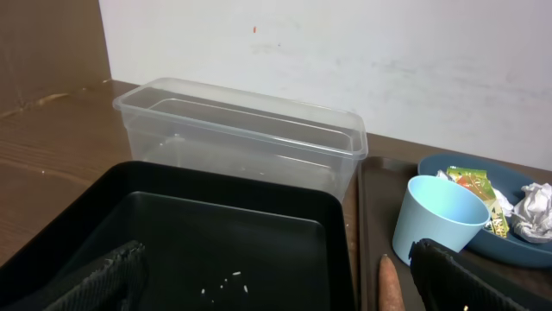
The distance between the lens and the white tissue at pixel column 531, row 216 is 355 millimetres.
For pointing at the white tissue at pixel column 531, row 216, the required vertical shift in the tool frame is down.
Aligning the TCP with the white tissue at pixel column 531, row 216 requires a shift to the right.
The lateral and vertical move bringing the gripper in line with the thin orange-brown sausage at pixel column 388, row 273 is 109 millimetres to the right and 151 millimetres down.
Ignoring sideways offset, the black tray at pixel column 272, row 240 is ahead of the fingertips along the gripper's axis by 169 millimetres.
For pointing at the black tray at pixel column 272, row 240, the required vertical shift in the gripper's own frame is down.
